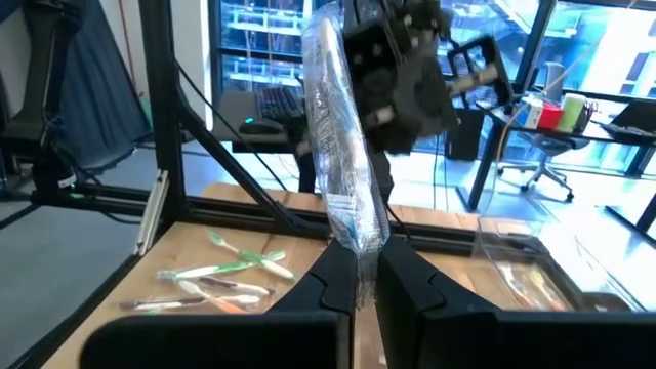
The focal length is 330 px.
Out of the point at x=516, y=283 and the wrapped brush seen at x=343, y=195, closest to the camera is the wrapped brush seen at x=343, y=195.
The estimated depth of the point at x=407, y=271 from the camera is 74 millimetres.
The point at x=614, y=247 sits 2372 millimetres from the camera.
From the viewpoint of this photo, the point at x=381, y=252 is 86 millimetres away.
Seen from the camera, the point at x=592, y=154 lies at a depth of 3496 millimetres.
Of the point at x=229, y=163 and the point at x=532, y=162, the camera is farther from the point at x=532, y=162.
